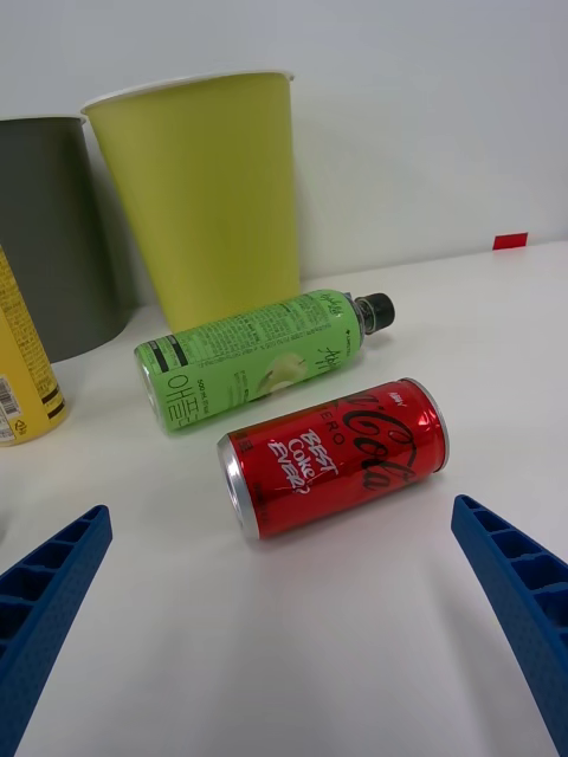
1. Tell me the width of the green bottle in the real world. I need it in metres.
~0.061 m
